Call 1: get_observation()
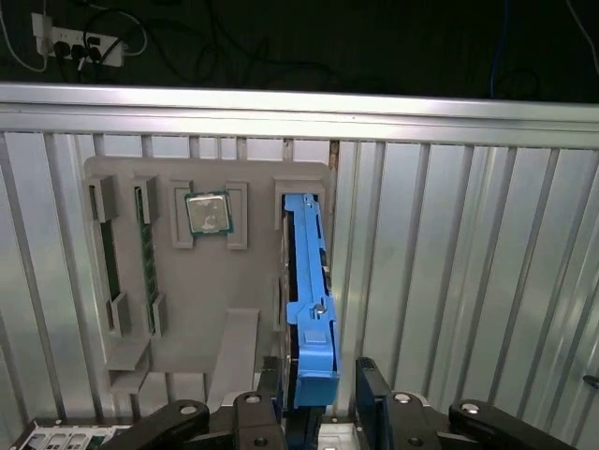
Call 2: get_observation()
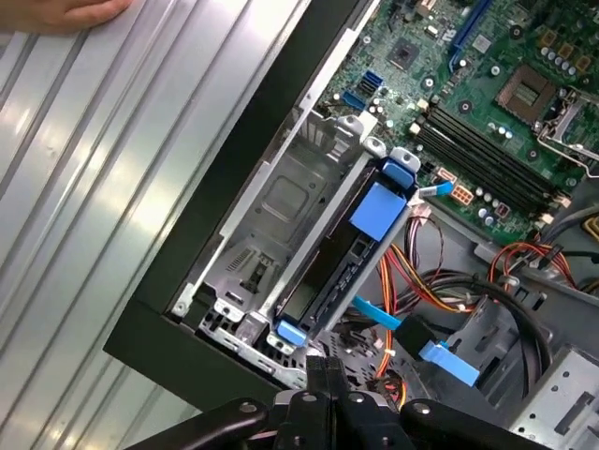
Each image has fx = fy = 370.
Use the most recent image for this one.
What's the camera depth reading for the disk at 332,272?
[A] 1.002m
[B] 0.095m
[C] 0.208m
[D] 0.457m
[C]
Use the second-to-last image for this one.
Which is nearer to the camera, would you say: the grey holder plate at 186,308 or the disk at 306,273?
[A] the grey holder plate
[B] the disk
[B]
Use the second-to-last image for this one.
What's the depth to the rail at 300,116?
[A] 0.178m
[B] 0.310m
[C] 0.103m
[B]
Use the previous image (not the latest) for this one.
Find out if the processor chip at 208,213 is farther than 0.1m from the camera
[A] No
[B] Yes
[B]
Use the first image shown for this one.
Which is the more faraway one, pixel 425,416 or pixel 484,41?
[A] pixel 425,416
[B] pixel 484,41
[B]
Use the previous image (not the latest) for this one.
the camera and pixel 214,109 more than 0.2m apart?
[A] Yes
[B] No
[A]
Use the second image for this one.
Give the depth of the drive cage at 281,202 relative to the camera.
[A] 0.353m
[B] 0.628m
[A]
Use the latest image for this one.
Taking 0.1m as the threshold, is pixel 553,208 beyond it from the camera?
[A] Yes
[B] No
[A]
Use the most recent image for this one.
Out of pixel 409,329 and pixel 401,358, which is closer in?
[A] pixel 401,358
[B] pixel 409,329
[B]
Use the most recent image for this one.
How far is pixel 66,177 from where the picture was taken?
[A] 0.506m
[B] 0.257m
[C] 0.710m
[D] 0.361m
[D]
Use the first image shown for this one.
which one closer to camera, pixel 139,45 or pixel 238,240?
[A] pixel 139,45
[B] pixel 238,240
[B]
